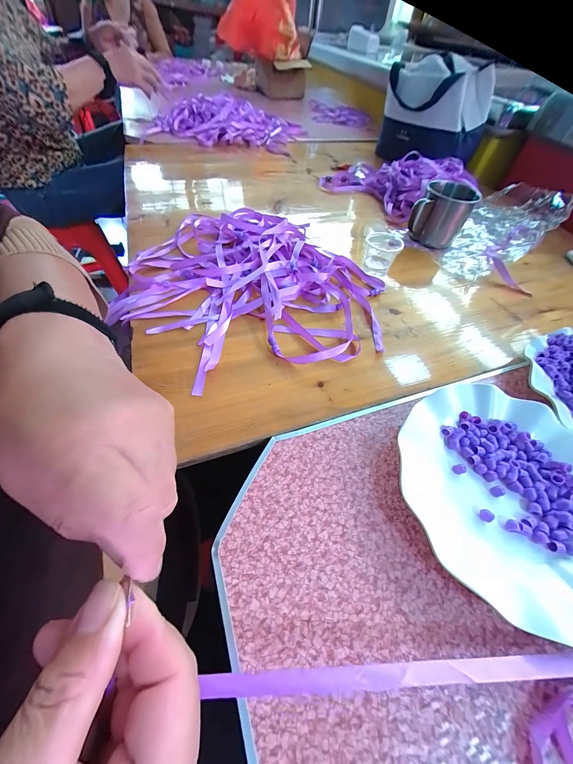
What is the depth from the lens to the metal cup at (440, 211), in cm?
45.9
